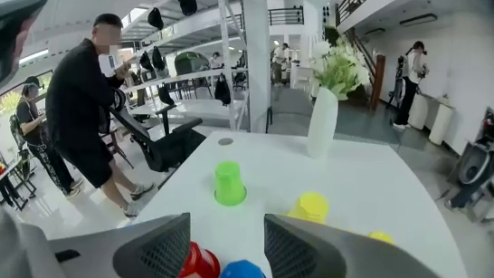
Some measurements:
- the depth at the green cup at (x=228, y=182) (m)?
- 0.258 m
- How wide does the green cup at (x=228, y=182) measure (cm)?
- 5.9 cm
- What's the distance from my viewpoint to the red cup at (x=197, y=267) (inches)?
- 5.1 in
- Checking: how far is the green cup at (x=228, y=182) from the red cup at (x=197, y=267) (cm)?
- 15.3 cm
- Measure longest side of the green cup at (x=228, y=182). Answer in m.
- 0.097 m
